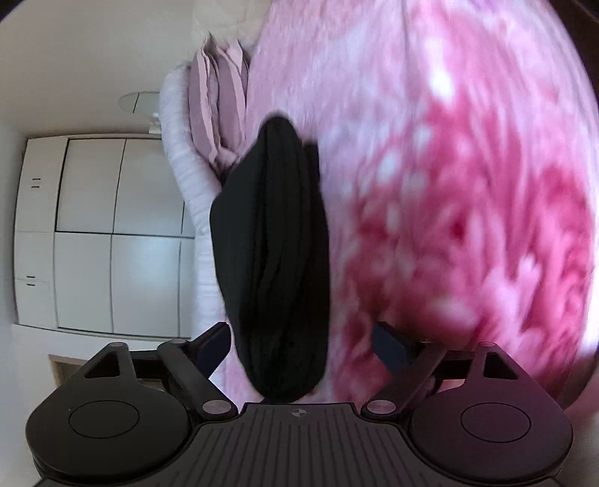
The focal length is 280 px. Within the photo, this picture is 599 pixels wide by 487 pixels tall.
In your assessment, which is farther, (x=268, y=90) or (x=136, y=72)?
(x=136, y=72)

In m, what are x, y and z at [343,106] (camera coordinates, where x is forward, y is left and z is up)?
(0.224, -0.040, 0.138)

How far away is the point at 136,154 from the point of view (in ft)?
6.596

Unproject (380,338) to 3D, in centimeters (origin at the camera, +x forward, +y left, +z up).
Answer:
(11.8, -3.6, -3.5)

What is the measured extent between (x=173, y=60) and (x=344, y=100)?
1408mm

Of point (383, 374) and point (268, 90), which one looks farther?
point (268, 90)

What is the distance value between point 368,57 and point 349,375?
25.9 centimetres

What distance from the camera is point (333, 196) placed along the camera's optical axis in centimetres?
23.6

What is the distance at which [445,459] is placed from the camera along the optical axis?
1.45 inches

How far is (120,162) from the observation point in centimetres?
196.6

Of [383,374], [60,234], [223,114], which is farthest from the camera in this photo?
[60,234]

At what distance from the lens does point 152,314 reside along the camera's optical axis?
217.3 centimetres

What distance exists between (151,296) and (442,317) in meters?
2.460

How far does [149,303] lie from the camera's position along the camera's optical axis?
7.081 feet

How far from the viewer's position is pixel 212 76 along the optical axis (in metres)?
0.771

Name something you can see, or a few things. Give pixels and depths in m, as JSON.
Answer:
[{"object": "white built-in wardrobe", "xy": [105, 232], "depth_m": 1.969}]

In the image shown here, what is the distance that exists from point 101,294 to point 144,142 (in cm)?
138.3

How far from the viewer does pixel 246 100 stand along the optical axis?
2.670 ft
